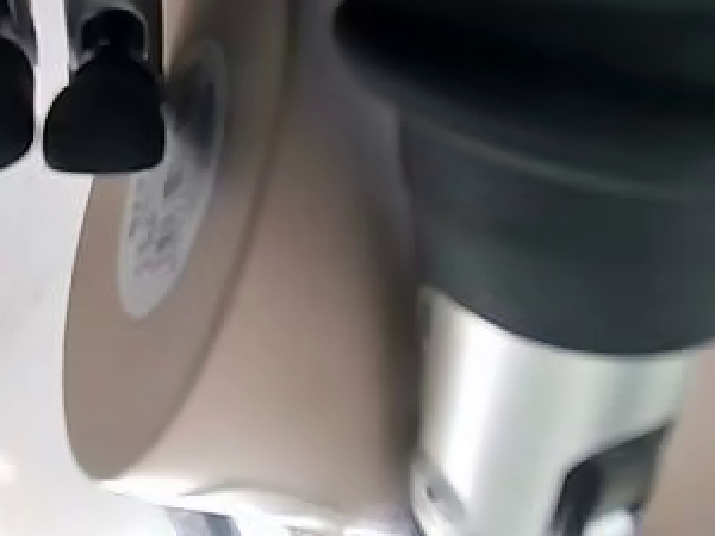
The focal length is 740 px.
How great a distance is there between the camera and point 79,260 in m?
0.15

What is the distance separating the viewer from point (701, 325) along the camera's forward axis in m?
0.07

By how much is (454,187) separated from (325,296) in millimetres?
28

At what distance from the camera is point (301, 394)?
0.09 meters

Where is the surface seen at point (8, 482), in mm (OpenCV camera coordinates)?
(-397, 245, 810)

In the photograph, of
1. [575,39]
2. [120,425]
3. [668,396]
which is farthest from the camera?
[120,425]

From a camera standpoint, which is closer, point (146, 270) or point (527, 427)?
point (527, 427)

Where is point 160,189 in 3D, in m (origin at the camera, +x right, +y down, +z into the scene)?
(-0.031, -0.012, 0.113)

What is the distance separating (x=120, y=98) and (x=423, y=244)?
52 millimetres

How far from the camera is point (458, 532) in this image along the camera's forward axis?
10.0 cm

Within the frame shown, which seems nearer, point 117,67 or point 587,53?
point 587,53

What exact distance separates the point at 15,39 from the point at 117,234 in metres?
0.04

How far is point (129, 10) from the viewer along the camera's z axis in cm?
10.8

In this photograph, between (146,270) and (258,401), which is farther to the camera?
(146,270)

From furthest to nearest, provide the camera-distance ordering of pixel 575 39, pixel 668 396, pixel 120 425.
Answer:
1. pixel 120 425
2. pixel 668 396
3. pixel 575 39

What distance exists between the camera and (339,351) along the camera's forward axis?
0.09 meters

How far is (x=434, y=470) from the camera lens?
0.10 metres

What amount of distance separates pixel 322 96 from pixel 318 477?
51mm

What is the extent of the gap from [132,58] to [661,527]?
0.10 metres

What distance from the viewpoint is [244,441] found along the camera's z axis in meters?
0.10

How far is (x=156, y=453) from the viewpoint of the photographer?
0.10 metres

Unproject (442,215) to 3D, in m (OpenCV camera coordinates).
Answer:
(0.008, -0.005, 0.072)

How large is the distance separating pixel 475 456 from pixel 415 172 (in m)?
0.04
